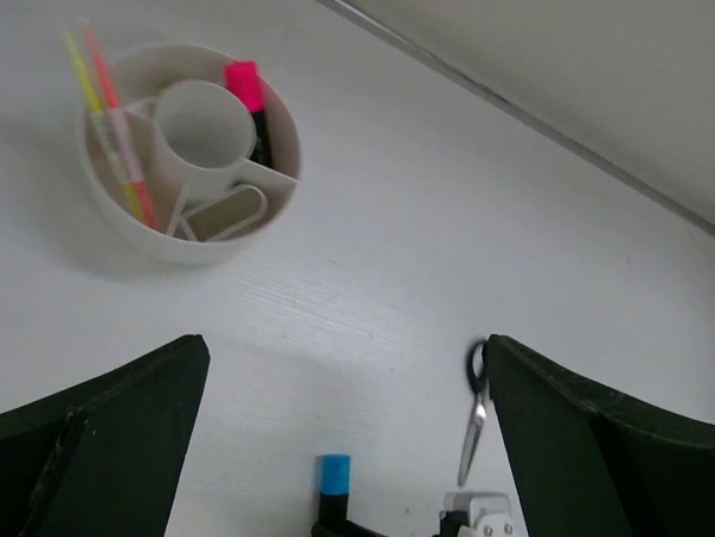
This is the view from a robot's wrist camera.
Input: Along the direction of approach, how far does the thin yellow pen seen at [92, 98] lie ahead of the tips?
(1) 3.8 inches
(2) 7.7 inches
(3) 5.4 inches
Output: (2) 7.7 inches
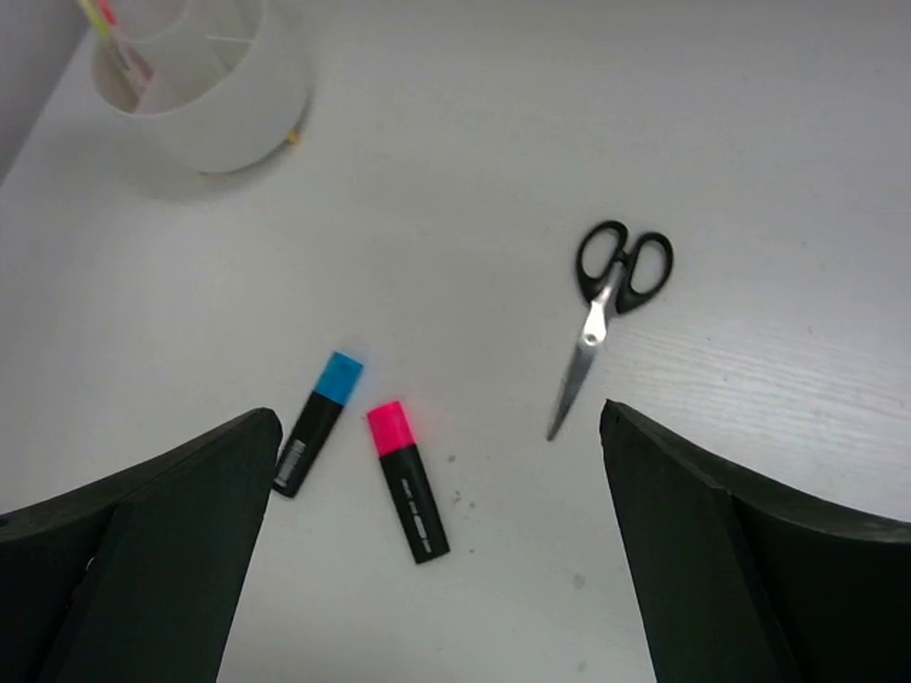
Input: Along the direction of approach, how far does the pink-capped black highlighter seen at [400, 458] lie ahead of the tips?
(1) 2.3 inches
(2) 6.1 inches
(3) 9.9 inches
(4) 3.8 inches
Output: (4) 3.8 inches
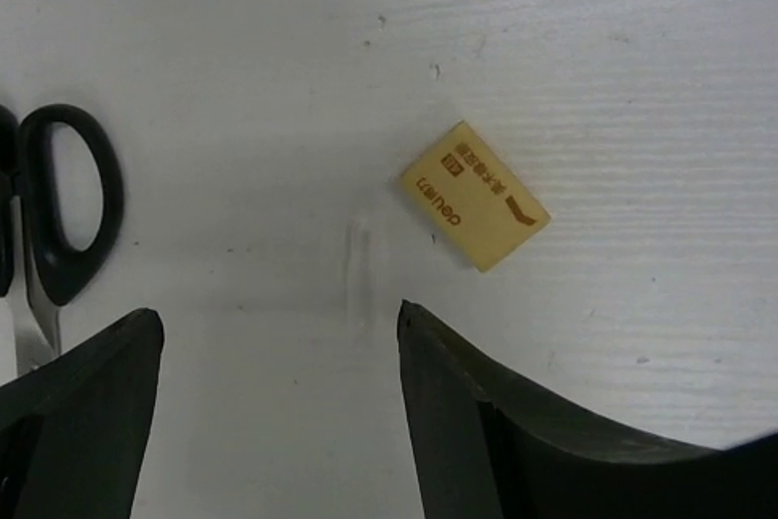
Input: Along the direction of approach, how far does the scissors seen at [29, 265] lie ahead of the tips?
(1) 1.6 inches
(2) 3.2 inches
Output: (1) 1.6 inches
